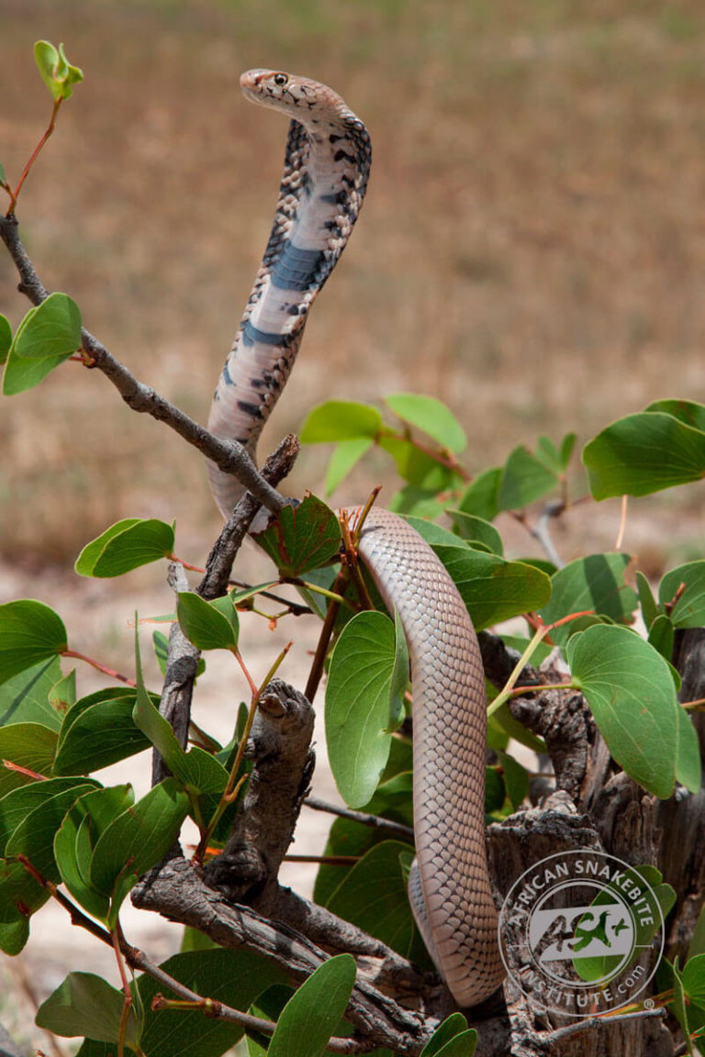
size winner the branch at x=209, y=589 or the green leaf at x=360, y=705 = the branch
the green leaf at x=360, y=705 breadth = 1.2 inches
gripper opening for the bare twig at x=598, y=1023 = 0.2 inches
